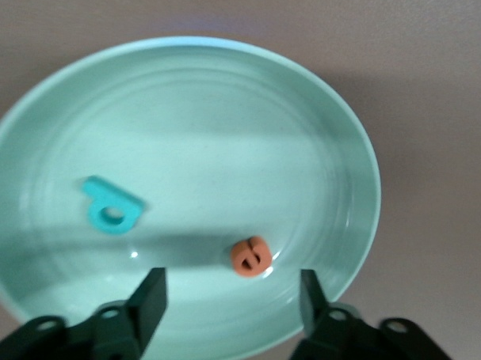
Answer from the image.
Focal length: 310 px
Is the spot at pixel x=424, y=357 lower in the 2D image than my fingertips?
Yes.
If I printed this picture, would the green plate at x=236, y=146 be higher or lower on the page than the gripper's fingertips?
The green plate at x=236, y=146 is higher in the picture.
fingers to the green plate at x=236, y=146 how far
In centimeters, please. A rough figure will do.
7 centimeters in a straight line.
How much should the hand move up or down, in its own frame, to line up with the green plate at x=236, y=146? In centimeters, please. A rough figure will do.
It's 7 centimeters up.
